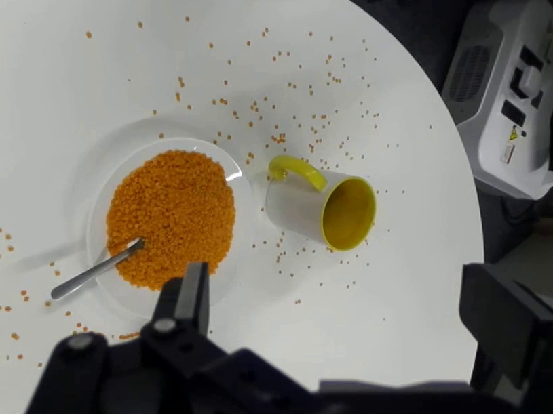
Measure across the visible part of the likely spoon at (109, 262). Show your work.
Actual size ~ 9.6 cm
Edges: (51, 297), (143, 242)
Size in pixels = sqrt((143 - 51)**2 + (297 - 242)**2) = 107 px
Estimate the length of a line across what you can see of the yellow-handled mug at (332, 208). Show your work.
Actual size ~ 12.1 cm
Edges: (268, 189), (372, 221)
Size in pixels = sqrt((372 - 268)**2 + (221 - 189)**2) = 109 px
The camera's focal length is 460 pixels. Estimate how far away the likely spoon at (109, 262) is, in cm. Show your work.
Distance = focal length * actual size / size in pixels = 460 * 9.6 / 107 = 41.3 cm
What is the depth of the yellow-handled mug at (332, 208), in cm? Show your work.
Distance = focal length * actual size / size in pixels = 460 * 12.1 / 109 = 51.1 cm
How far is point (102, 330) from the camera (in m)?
0.461
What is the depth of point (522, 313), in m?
0.126
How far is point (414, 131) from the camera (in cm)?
67.0
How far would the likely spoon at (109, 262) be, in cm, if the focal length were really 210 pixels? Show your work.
Distance = focal length * actual size / size in pixels = 210 * 9.6 / 107 = 18.8 cm
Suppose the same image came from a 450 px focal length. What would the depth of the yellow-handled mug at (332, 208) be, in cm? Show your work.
Distance = focal length * actual size / size in pixels = 450 * 12.1 / 109 = 50.0 cm
